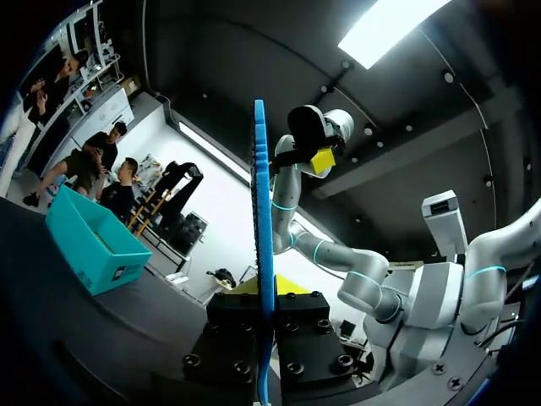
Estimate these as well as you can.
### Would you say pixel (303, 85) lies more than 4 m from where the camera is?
nope

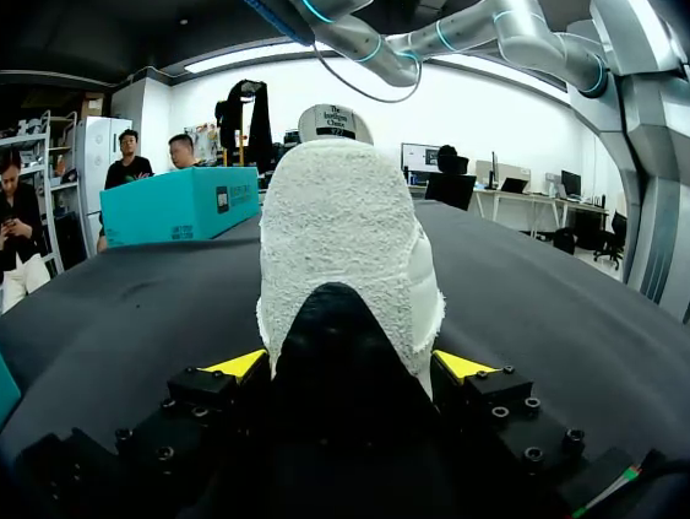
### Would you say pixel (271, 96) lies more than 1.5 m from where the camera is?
yep

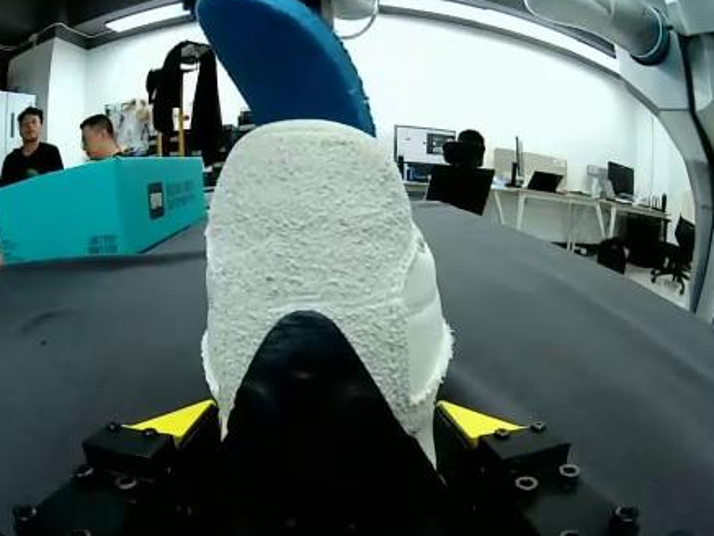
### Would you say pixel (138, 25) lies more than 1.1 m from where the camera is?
yep

